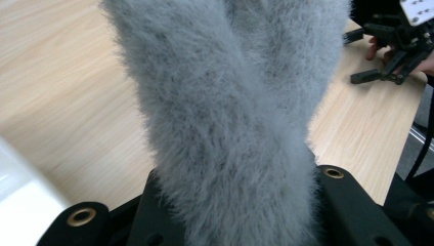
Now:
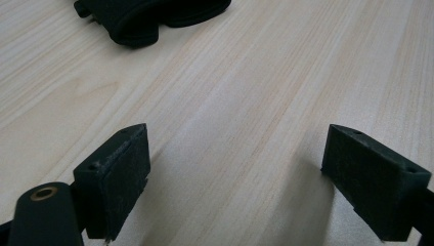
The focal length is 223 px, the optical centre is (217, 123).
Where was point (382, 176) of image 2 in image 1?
on the gripper
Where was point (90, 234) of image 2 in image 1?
on the gripper
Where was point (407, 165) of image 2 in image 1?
on the gripper
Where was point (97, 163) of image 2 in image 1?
on the gripper
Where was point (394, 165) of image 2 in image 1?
on the gripper
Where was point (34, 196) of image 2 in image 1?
on the gripper
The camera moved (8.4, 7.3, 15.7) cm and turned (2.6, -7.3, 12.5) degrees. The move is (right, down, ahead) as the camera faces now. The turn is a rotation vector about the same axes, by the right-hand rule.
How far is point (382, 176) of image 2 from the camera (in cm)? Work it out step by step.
Same point in image 1: it moves with the camera, so can't triangulate
Estimated depth ≈ 6.5 cm
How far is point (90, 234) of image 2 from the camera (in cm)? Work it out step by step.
Same point in image 1: it moves with the camera, so can't triangulate
Estimated depth ≈ 6.2 cm
